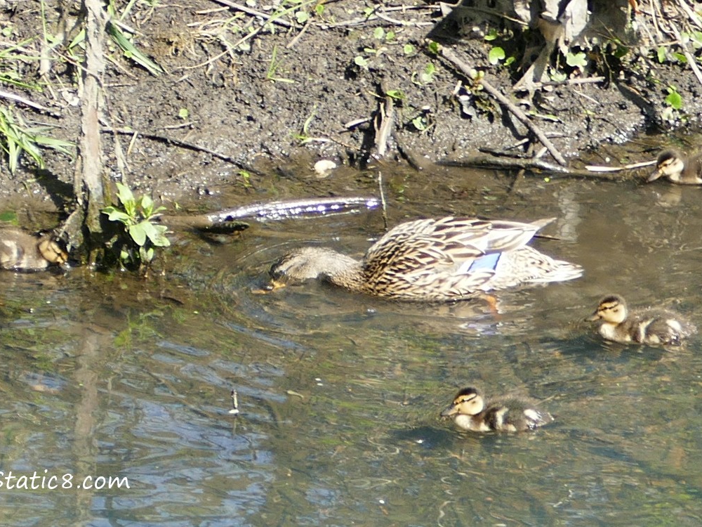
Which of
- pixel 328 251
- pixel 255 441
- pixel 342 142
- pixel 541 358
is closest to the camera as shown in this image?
pixel 255 441

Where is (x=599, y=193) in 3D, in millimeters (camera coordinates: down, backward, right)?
(-472, -14637, 1682)

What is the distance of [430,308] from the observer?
40.1ft

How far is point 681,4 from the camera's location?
55.8 ft

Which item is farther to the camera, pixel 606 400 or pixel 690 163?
pixel 690 163

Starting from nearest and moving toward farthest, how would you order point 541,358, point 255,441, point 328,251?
1. point 255,441
2. point 541,358
3. point 328,251

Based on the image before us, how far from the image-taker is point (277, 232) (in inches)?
539

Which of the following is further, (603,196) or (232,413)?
(603,196)

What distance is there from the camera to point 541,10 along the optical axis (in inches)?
629

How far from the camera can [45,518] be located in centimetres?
787

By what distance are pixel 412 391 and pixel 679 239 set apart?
3.81m

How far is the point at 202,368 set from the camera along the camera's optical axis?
1015 cm

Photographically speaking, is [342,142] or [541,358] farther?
[342,142]

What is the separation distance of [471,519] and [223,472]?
1.05m

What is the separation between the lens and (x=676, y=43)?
17.0 m

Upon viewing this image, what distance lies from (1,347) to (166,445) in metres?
1.85

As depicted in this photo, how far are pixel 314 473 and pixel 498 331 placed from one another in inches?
115

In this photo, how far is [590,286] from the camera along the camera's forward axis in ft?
39.9

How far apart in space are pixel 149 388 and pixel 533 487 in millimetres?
2171

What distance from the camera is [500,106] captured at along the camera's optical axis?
16.2m

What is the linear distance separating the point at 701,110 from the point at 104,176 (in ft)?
20.4

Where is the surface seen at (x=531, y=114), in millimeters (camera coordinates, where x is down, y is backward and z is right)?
(-1111, -16216, 1348)

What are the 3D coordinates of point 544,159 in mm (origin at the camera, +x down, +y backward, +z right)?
(-743, -15552, 1388)
